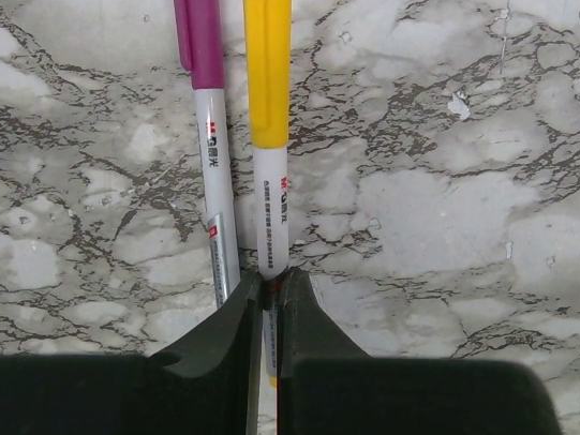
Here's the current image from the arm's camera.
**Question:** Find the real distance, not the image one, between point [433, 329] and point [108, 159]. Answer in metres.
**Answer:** About 0.141m.

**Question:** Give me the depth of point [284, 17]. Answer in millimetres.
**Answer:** 91mm or so.

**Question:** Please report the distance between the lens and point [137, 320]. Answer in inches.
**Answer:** 6.7in, roughly.

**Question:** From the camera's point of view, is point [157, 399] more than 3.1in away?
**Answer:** No.

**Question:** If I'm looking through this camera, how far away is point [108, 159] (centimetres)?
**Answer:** About 15.5cm.

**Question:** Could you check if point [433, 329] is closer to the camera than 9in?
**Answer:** Yes.

